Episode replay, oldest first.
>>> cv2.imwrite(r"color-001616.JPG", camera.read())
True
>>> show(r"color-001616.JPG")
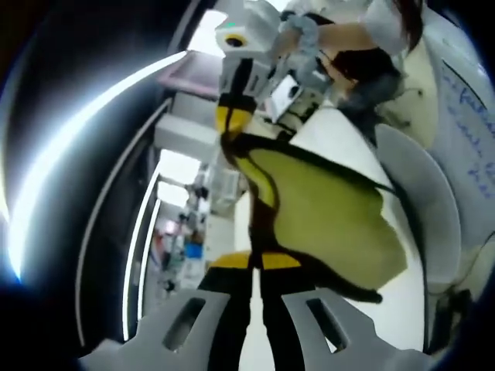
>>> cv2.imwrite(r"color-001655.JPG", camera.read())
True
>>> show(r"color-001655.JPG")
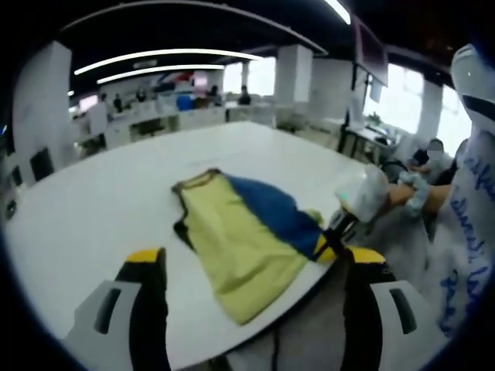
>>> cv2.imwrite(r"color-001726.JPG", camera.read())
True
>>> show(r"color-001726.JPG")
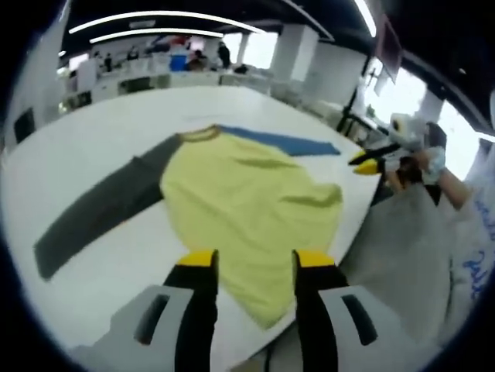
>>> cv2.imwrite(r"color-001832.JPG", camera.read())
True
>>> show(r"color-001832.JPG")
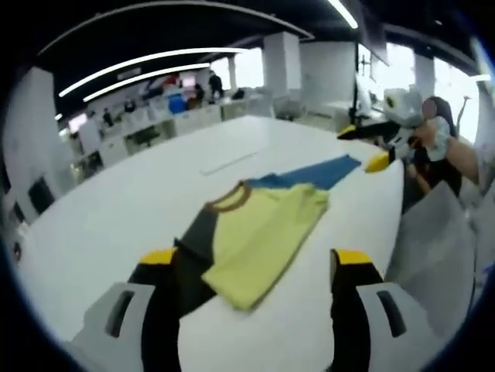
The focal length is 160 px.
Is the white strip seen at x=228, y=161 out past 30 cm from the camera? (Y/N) Y
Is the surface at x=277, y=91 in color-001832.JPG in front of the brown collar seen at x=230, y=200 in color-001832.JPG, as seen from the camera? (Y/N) N
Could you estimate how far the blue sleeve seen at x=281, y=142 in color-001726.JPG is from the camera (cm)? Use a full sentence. From the lens, the blue sleeve seen at x=281, y=142 in color-001726.JPG is about 49 cm away.
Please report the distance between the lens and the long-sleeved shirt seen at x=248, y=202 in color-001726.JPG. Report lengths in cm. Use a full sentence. The camera sees the long-sleeved shirt seen at x=248, y=202 in color-001726.JPG at a depth of 28 cm.
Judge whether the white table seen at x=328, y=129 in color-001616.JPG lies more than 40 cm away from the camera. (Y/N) Y
